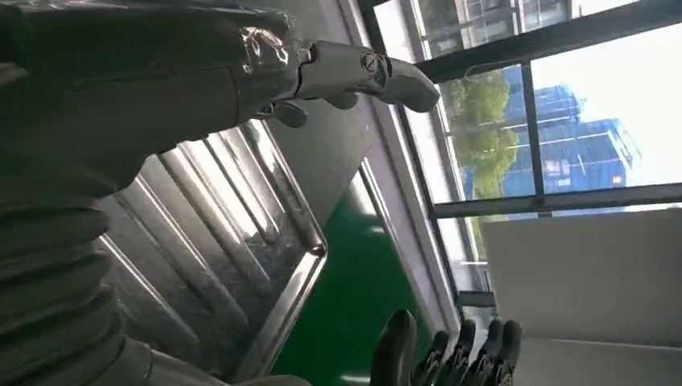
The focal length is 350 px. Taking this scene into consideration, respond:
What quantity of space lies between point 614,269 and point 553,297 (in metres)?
0.497

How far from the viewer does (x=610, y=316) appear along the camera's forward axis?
272.1 centimetres

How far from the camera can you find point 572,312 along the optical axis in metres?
2.826

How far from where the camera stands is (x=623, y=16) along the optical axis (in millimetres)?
1759

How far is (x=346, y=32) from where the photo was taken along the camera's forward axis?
2110 millimetres

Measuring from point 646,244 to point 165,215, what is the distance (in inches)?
120.50

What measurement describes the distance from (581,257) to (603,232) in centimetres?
25.7

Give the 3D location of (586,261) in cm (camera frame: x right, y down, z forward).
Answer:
(180.9, 51.0, 256.9)

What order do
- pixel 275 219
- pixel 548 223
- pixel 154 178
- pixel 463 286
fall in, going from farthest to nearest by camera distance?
pixel 463 286 > pixel 548 223 > pixel 275 219 > pixel 154 178

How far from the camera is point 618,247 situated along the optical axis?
243.0cm

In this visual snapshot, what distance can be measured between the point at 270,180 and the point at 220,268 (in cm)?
9.7

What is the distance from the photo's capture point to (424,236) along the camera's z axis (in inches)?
116.60

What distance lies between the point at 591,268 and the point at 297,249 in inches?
116.72

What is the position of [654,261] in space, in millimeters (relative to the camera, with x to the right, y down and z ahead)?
(2152, 474, 2381)

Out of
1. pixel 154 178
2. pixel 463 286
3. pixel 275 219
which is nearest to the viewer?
pixel 154 178

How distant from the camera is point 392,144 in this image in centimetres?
251.5

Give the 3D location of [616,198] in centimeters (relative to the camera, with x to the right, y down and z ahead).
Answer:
(179.2, 2.7, 226.0)

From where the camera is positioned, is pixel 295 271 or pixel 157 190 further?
pixel 295 271

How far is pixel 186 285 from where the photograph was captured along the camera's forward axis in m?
0.266

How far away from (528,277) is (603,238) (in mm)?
625

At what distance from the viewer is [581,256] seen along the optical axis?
2568 millimetres

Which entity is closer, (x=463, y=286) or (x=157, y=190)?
(x=157, y=190)

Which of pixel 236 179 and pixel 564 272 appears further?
pixel 564 272
